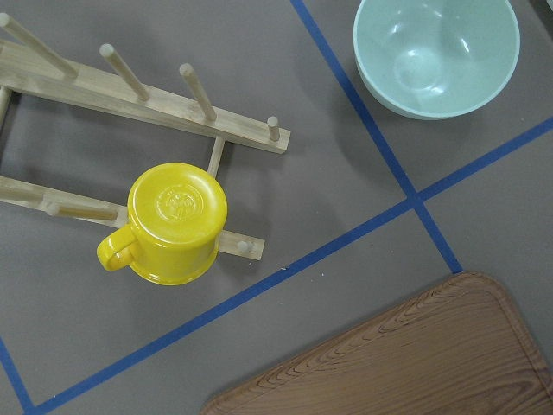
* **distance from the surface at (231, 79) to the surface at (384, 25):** 5.9 inches.
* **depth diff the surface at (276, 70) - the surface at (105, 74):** 2.2 inches.
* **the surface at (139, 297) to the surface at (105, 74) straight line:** 7.7 inches.
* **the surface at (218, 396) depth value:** 13.9 inches.
